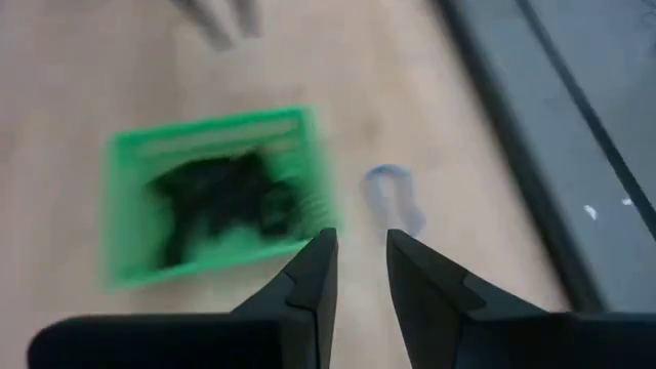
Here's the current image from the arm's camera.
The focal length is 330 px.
Question: To grab the green basket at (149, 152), do I steer left or right?
Answer: left

Question: What's the z-distance of the green basket from the camera? Use mm. Just the number.
Answer: 265

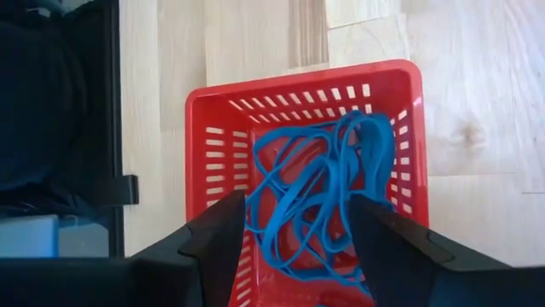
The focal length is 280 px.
Question: To grab the red basket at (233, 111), do I steer left or right?
Answer: left

Question: What's the z-distance of the red basket from the camera? Use mm. Just the number.
Answer: 159

